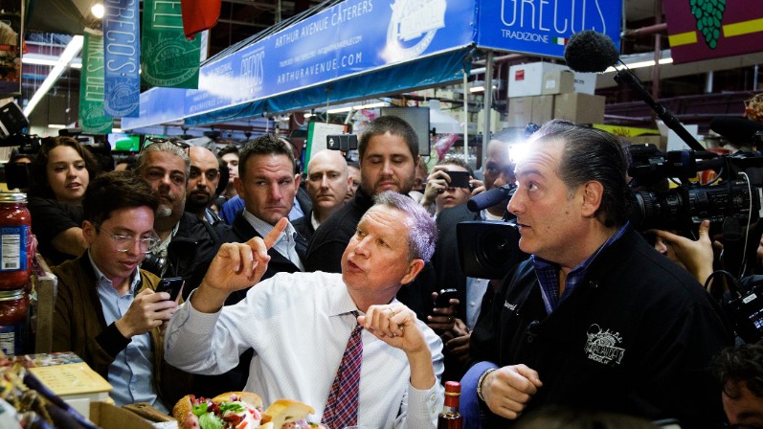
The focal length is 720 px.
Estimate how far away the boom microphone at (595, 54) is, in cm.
255.1
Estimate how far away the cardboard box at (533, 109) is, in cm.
553.1
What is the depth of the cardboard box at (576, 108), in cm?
521.9
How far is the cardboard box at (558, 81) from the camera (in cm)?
525.4
